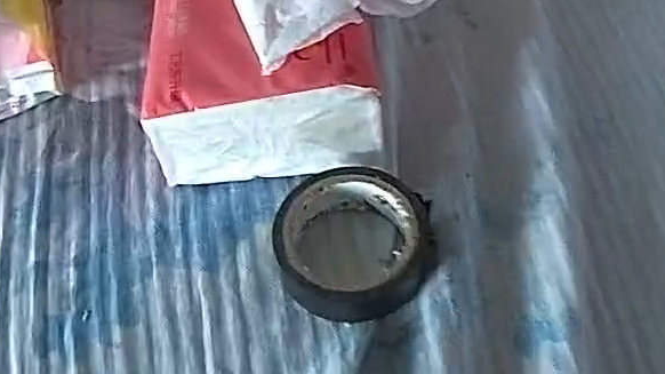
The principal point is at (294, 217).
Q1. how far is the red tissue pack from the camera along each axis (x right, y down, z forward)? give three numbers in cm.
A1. -1.6, -5.3, 24.7

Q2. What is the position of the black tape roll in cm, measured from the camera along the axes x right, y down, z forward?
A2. 2.3, 0.8, 26.5

